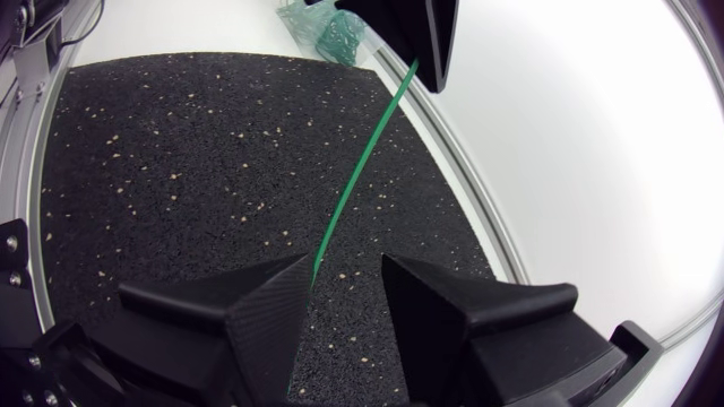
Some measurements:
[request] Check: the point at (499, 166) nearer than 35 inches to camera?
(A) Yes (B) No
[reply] A
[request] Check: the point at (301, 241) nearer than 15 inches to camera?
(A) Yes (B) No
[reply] A
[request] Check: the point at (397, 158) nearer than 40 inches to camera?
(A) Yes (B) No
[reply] A
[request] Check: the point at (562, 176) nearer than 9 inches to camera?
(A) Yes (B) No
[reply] B
